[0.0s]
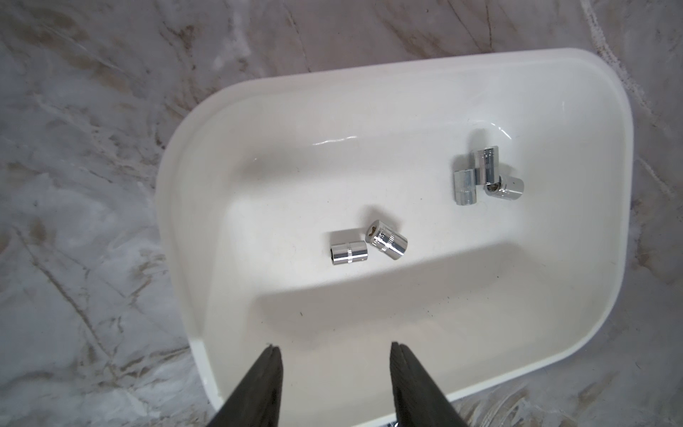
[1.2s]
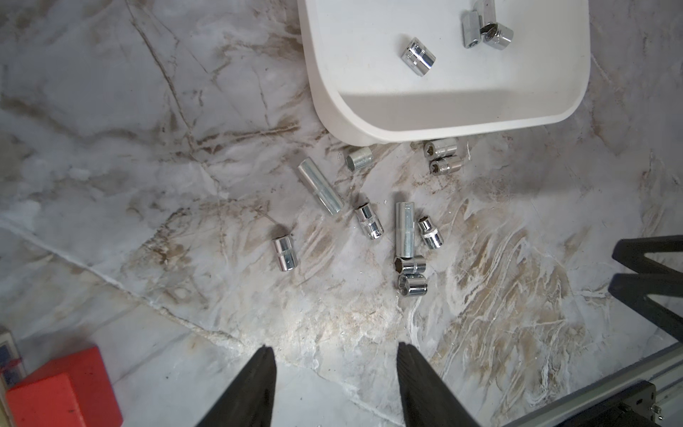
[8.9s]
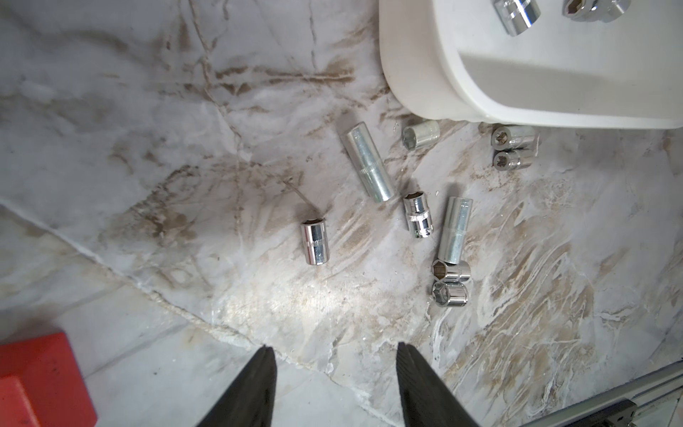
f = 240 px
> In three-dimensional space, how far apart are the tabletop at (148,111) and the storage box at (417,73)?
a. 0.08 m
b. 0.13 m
b.
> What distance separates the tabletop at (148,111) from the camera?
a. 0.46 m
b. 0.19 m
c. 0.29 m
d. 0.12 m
d.
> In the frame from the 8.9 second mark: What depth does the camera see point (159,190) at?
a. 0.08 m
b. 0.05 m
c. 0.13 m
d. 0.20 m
c.
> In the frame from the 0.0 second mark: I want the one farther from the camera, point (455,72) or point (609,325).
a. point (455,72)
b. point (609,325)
b.
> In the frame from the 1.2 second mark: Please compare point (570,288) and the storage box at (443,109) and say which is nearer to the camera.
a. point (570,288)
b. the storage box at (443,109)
b.
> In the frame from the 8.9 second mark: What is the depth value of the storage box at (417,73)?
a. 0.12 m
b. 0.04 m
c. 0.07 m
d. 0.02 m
a.
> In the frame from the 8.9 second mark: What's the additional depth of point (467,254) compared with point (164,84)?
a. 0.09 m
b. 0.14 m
a.
